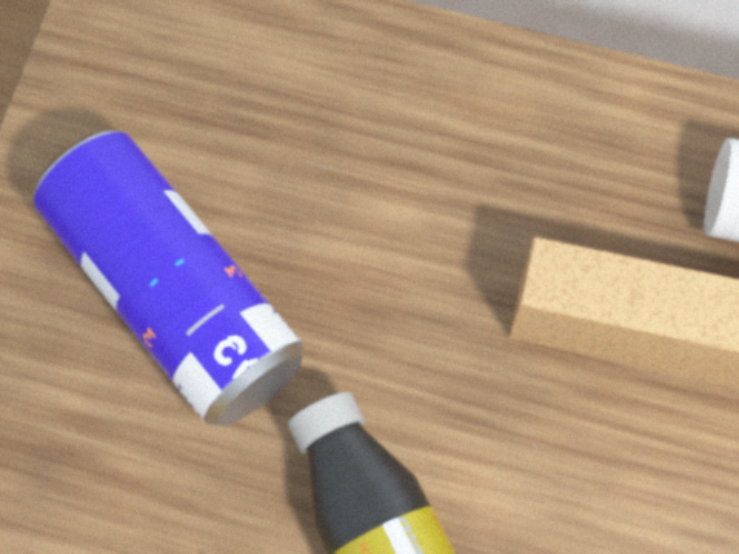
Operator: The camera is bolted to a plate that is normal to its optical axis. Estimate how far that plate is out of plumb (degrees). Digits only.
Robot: 72
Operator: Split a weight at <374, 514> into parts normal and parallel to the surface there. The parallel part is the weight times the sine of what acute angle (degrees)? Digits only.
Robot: 0
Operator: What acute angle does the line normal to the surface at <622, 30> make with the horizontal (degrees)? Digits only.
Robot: 0
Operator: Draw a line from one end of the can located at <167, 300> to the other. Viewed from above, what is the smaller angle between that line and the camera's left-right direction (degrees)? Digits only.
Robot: 51
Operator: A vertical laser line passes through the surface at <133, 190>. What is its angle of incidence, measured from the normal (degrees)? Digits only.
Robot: 23
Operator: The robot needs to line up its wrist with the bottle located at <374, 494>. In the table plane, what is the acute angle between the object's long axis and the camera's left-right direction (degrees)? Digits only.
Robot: 64
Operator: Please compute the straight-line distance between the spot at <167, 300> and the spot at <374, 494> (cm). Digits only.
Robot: 11.7
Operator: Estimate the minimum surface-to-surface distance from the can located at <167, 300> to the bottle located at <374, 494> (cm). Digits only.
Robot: 1.8
